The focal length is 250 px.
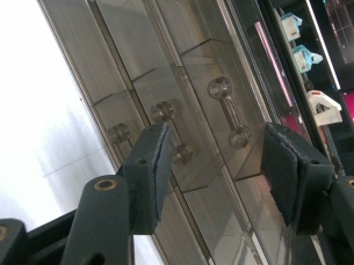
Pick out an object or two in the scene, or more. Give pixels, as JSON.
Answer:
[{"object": "small clear dumbbell-shaped handle", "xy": [229, 113]}]

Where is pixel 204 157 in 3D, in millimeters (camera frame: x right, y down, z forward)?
(15, 14, 137)

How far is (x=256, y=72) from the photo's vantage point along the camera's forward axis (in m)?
0.099

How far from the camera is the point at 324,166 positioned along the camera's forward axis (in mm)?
69

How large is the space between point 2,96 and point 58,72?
0.122 feet

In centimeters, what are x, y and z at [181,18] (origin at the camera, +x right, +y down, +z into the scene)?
(0.3, -5.6, 12.4)

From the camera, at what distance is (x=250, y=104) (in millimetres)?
104

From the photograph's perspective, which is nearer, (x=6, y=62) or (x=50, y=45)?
(x=6, y=62)

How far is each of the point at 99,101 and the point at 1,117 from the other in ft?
0.166

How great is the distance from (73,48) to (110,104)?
4.1 centimetres

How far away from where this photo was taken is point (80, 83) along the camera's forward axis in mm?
162

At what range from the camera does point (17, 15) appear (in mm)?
147

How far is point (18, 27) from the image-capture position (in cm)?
14.5

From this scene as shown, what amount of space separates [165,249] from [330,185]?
12.8cm

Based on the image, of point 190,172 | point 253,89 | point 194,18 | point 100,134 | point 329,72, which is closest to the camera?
point 253,89

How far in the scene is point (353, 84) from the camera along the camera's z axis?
135.0cm

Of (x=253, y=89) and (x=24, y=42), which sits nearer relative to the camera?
(x=253, y=89)

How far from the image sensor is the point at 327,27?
4.469ft
